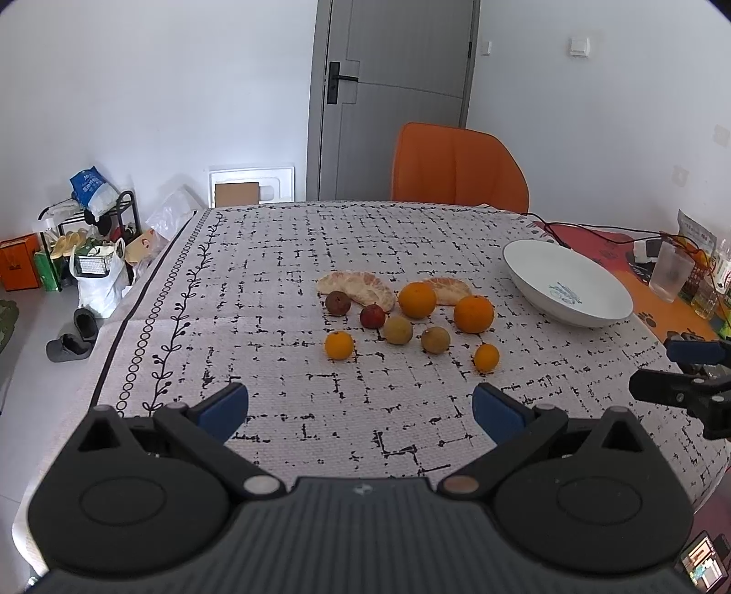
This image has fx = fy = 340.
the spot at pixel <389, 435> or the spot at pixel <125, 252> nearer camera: The spot at pixel <389, 435>
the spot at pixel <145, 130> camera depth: 135.2 cm
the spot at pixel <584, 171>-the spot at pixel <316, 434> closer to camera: The spot at pixel <316, 434>
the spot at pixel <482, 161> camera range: 92.9 cm
